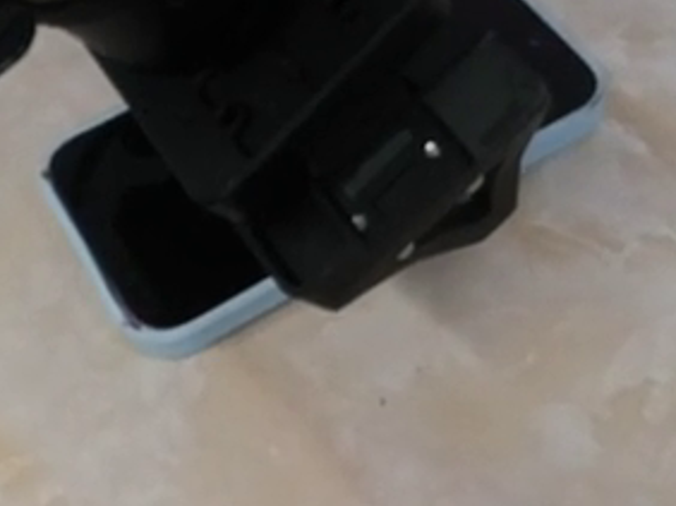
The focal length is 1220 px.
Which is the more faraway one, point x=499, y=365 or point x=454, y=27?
Point x=499, y=365.

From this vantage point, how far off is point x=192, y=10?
Roughly 23.0 centimetres.

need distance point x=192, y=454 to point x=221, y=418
Roughly 1.2 centimetres.

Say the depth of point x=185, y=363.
Roughly 30.9 centimetres.

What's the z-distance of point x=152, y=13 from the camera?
Roughly 22.5 centimetres.

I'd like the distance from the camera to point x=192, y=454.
Roughly 29.6 centimetres.

